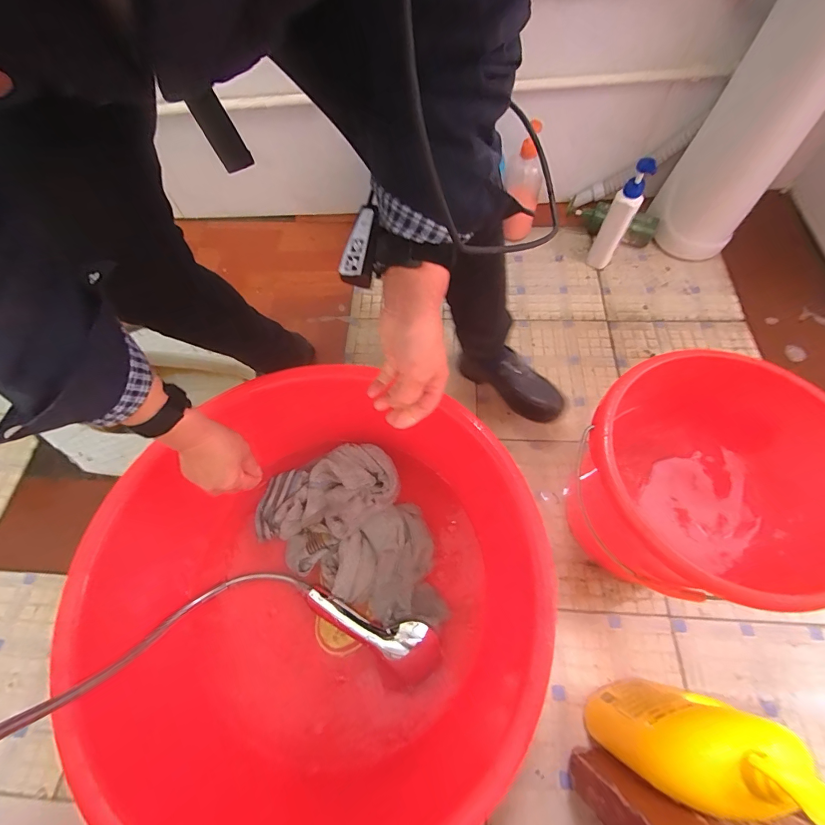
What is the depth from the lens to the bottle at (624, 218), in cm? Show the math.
Edges: (652, 157), (591, 266)
Actual span across the view ≈ 25.6 cm
Span in the image = √((652 - 591)² + (266 - 157)²) = 125 px
Focal length ≈ 390 px
Depth = focal length × actual span / span in the image = 390 × 25.6 / 125 = 79.9 cm
